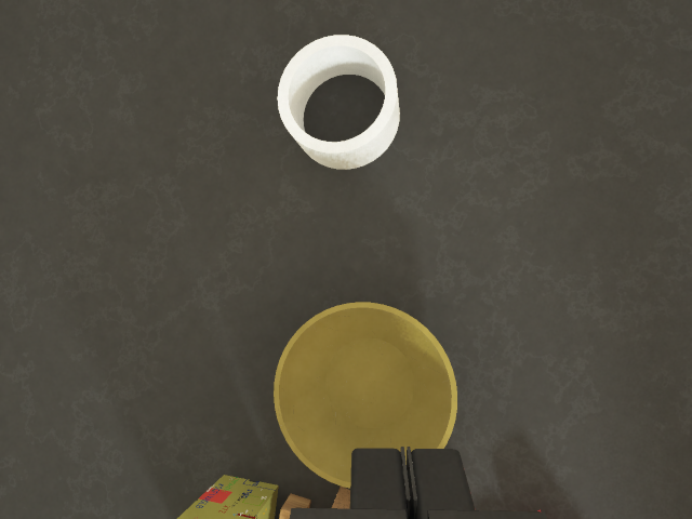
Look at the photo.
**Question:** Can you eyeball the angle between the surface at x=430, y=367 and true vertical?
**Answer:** 33°

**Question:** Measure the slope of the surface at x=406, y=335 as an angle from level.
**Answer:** 55°

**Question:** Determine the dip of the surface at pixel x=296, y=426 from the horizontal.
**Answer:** 68°

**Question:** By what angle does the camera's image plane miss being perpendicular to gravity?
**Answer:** 10°

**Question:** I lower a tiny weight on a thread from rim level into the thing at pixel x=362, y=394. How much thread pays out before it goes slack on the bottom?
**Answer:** 1.8 inches

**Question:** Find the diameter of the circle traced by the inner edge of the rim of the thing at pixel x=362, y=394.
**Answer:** 5.0 inches

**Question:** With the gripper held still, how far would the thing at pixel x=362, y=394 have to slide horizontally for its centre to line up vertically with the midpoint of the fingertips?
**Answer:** 1.8 inches

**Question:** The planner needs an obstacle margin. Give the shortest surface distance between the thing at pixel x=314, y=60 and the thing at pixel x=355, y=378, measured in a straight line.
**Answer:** 4.5 inches

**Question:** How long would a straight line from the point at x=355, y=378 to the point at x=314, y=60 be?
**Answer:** 10.3 inches

